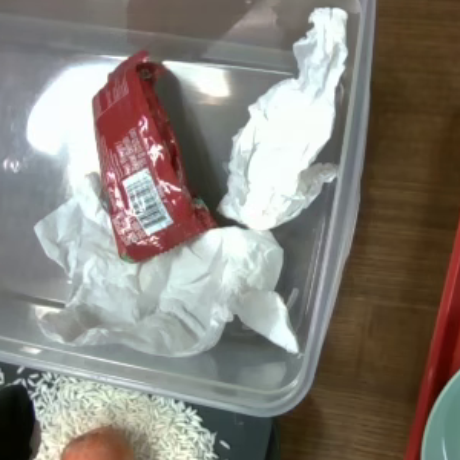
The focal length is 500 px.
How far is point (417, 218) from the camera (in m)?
0.284
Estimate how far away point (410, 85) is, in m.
0.293
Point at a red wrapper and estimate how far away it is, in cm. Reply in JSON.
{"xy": [160, 218], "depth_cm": 26.3}
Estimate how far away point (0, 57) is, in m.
0.328
